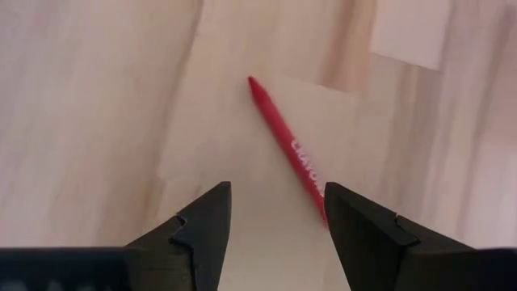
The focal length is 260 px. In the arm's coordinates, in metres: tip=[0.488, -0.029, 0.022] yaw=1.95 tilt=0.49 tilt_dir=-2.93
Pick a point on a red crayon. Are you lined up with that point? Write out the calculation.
Red crayon: at (288, 147)
Going straight down, the gripper lands at: (273, 188)
Gap right in the image ≈ 0.007 m
Gap up in the image ≈ 0.021 m
Image right, in the arm's axes = (cos(yaw), sin(yaw)) = (cos(1.95), sin(1.95)) = (-0.370, 0.929)
Image up, in the arm's axes = (-sin(yaw), cos(yaw)) = (-0.929, -0.370)
Move = gap right × image right + gap up × image up = 0.007 × (-0.370, 0.929) + 0.021 × (-0.929, -0.370) = (-0.022, -0.001) m
New position = tip + move = (0.488, -0.029) + (-0.022, -0.001) = (0.466, -0.030) m
Length of the move = √((-0.022)² + (-0.001)²) = 0.022 m
Lined up (within 0.02 m)? 0.022 ≥ 0.02, so no
